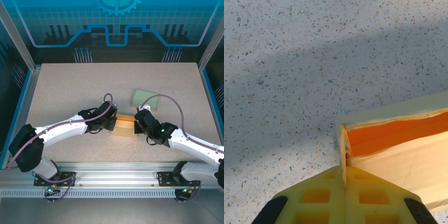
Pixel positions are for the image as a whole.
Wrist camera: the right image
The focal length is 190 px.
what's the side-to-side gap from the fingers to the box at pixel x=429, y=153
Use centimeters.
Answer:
right 7.0
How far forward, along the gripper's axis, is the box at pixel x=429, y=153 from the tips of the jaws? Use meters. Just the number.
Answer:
0.055
